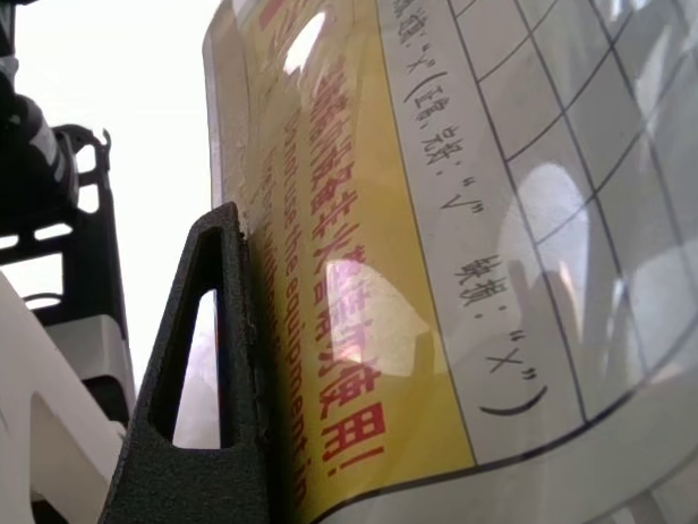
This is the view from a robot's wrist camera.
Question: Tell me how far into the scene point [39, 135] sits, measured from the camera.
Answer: 516mm

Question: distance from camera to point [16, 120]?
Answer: 486mm

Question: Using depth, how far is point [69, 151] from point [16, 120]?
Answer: 82mm

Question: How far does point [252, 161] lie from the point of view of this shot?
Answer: 129mm

